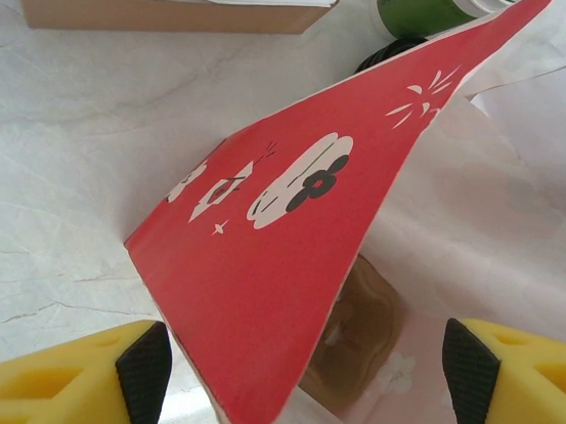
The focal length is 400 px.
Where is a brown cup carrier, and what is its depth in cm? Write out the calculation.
Position in the image: (360, 335)
Endpoints: (325, 407), (385, 280)
Size in the image = √((385 - 325)² + (407 - 280)²) = 140 px
Physical size ≈ 11.0 cm
Distance = focal length · physical size / size in the image = 400 · 11.0 / 140 = 31.4 cm
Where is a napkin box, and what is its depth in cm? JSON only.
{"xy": [48, 7], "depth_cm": 23.2}
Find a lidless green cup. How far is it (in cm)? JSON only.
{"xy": [417, 7], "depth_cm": 33.9}
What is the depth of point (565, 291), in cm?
19.4
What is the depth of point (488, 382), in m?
0.072
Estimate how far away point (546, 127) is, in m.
0.130
